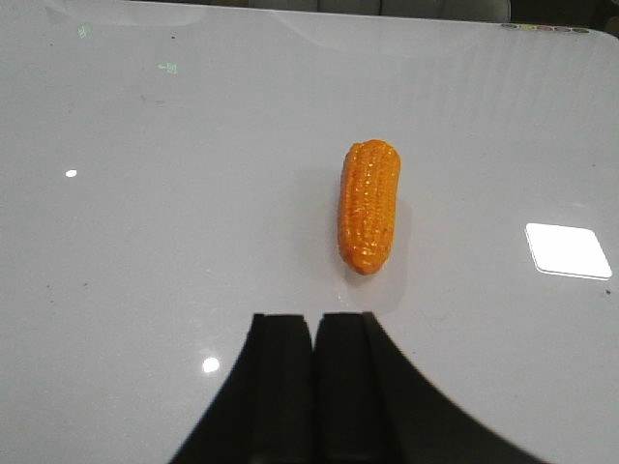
- Using depth, how far is the point at (169,28) from the white table at (175,193), in m?
- approximately 0.426 meters
- Find the distance between the corn at (368,205) and the camera. In m, please.
- approximately 0.330 meters
- Estimate the camera's range to the point at (304,376). In m, please.
- approximately 0.091 meters
- Tell me if the white table at (175,193) is beyond 0.24 meters from the camera. True or false?
- true
- Would the point at (374,20) be farther from the viewpoint than the point at (176,423)? True or false?
- true
- Estimate the real-world distance between the corn at (368,205) and the point at (166,166). In m, please.
- approximately 0.192 meters
- Is the point at (166,166) less than 0.6 meters out from the lens? True or false?
- true
